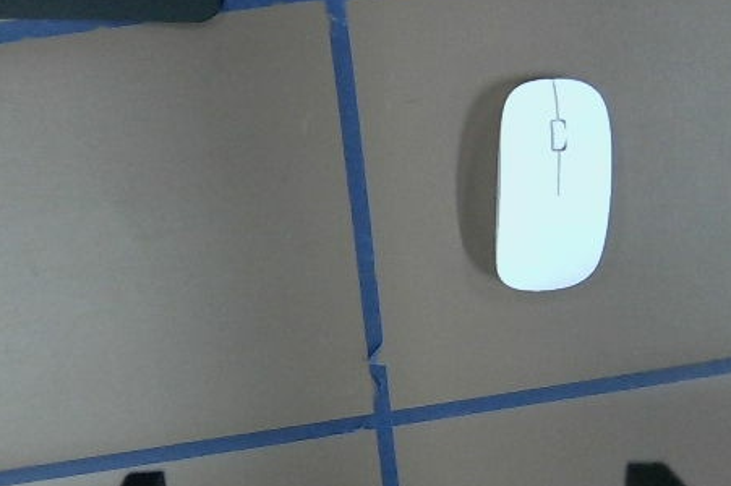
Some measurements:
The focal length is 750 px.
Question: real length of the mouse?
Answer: 0.113 m

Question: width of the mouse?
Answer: 0.059 m

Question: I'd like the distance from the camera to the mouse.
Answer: 0.375 m

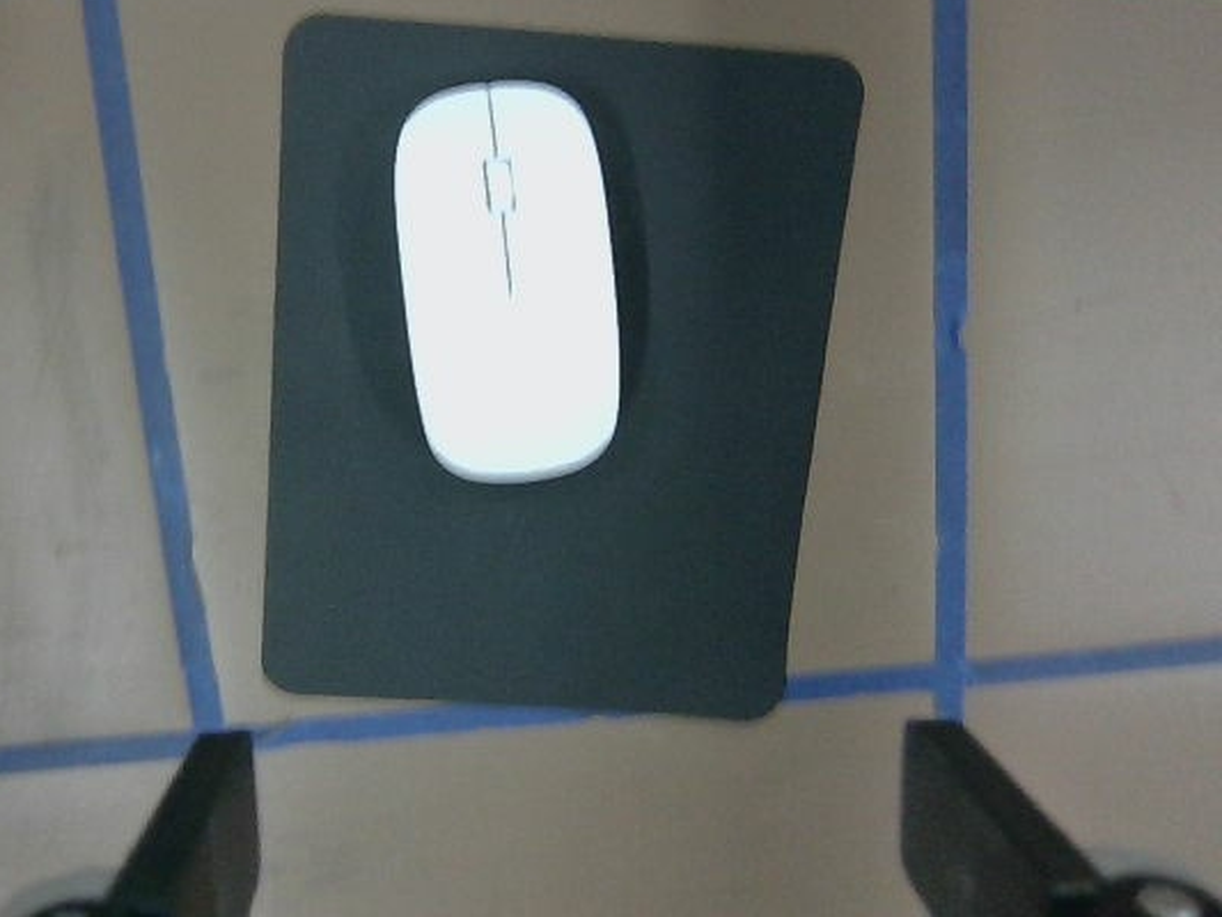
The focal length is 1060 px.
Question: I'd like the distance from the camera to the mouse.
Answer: 0.317 m

